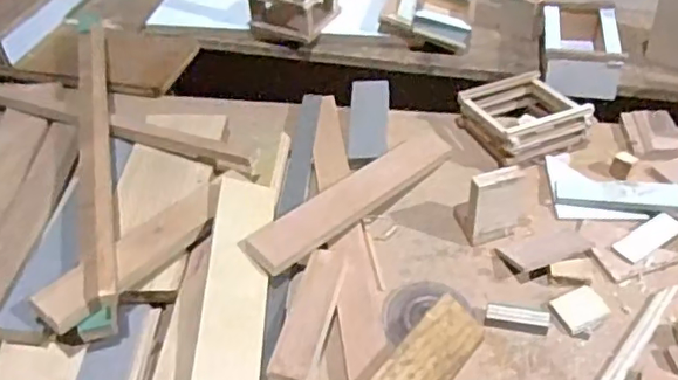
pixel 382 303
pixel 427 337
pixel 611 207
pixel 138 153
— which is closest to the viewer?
pixel 427 337

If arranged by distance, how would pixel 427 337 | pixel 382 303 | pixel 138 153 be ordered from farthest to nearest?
pixel 138 153, pixel 382 303, pixel 427 337

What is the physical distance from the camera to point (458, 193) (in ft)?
2.409

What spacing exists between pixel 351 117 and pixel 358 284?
0.272m

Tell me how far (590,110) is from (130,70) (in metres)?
0.606

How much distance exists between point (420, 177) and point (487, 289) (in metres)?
0.158

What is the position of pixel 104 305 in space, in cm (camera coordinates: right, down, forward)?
(-19.7, 9.8, 57.1)

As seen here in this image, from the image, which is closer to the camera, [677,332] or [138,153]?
[677,332]

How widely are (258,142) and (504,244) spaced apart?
12.58 inches

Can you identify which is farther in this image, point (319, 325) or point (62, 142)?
point (62, 142)

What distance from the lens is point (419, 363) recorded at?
0.568 metres

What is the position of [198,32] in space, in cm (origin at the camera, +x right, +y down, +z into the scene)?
(-20.8, -23.4, 99.4)

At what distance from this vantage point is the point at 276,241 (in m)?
0.635

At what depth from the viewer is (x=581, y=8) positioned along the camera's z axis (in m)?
0.896

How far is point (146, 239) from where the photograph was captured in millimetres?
630

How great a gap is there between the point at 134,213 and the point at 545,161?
1.521 feet

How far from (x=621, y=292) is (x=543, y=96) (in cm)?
29.7

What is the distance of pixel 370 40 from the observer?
37.92 inches

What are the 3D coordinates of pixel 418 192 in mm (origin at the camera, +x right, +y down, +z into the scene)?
(92, 3, 760)

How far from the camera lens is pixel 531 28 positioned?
91.7cm

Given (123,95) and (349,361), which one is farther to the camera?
(123,95)

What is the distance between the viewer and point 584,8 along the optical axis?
0.896 meters

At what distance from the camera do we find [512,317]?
0.607m
